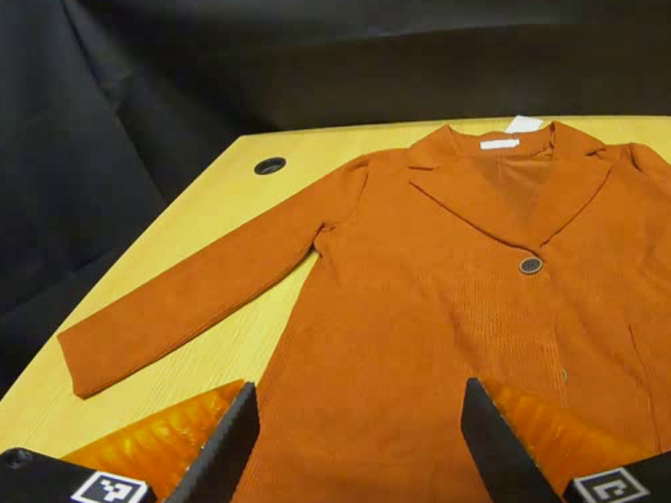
**How far away from the viewer does the wooden table located at column 315, row 166 sit?
[1] 25 inches
[2] 12 inches**
1

**Report the depth value at the rust-orange jacket located at column 475, row 326.
[1] 7 inches
[2] 13 inches**
2

**What depth would a depth sensor at the camera report for the surface at column 24, row 55?
[1] 11 inches
[2] 49 inches
[3] 105 inches
[4] 23 inches**
4

**depth of the surface at column 407, row 434
[1] 21 inches
[2] 82 inches
[3] 11 inches
[4] 42 inches**
3

**How long would a straight line from the wooden table located at column 315, row 166 to the rust-orange jacket located at column 475, row 326 be?
[1] 10 inches
[2] 16 inches
[3] 6 inches
[4] 4 inches**
2

**Could you check which is nearer to the camera, the surface at column 520, row 92 or the surface at column 238, row 295?
[1] the surface at column 238, row 295
[2] the surface at column 520, row 92**
1

**What distance is the surface at column 128, row 170 from the camera at?
[1] 50 inches
[2] 32 inches
[3] 79 inches
[4] 124 inches**
2

**Is it the surface at column 579, row 166 or the surface at column 548, row 235 that's farther from the camera?
[1] the surface at column 548, row 235
[2] the surface at column 579, row 166**
2

